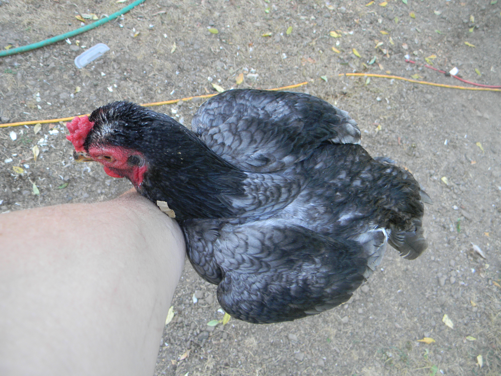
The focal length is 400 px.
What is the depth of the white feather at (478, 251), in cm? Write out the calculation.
Opposite edges: (471, 242), (485, 258)
Real size: about 6.5 cm
Size in the image = sqrt((485 - 471)^2 + (258 - 242)^2) = 21 px
Depth = focal length * real size / size in the image = 400 * 6.5 / 21 = 123.8 cm
